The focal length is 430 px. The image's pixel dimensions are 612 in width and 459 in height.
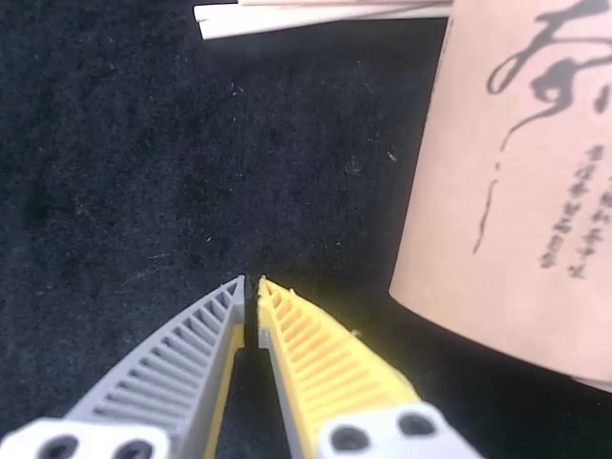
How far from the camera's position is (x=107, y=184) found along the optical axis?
13.6 cm

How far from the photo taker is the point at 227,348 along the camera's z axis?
4.20 inches

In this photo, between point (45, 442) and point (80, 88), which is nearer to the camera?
point (45, 442)

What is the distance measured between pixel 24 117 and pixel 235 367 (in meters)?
0.102

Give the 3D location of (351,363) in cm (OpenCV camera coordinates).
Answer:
(1.2, 3.0, 9.3)

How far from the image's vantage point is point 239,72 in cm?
13.9

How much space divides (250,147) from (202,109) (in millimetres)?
19

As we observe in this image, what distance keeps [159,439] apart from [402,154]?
0.347 ft

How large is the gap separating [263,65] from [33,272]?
0.315 feet

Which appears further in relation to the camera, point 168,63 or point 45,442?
point 168,63

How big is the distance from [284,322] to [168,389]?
0.106ft

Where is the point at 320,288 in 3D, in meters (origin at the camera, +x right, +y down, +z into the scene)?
(0.008, 0.020, 0.137)

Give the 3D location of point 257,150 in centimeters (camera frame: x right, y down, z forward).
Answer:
(-1.2, -2.3, 13.8)

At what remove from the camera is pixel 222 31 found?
135 mm

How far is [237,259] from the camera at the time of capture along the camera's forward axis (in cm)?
13.6

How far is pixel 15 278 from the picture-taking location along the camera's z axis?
13.4cm

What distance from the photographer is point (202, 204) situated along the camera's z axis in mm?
137

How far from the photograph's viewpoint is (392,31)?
141 mm

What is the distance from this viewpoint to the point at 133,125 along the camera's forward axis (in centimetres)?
13.7
